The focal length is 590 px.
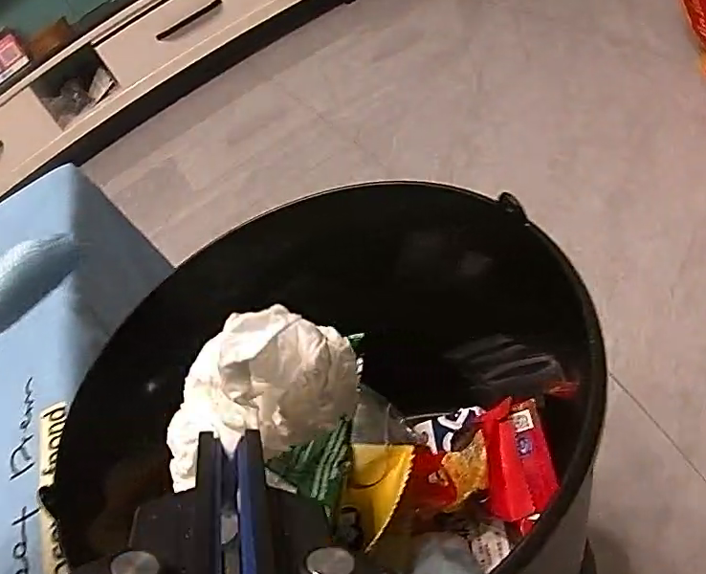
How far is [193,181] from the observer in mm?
1370

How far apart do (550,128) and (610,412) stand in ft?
1.86

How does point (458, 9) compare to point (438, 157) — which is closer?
point (438, 157)

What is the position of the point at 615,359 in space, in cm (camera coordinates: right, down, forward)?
(31.4, 8.1, 64.8)

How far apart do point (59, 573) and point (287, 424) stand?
13.7 cm

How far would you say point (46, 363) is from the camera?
0.29 metres

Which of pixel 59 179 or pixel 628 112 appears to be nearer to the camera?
pixel 59 179

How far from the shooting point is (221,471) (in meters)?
0.11

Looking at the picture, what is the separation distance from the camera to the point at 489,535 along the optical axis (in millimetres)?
260

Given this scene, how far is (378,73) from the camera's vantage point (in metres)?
1.39

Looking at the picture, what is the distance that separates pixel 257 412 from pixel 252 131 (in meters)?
1.40

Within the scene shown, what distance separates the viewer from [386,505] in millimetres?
227

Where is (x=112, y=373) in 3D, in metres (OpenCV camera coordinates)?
(-0.114, 0.042, 0.264)

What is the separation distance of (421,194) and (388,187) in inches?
0.67

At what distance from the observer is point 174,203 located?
52.49 inches

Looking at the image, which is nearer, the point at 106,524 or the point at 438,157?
the point at 106,524

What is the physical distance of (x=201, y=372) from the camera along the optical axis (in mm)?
130
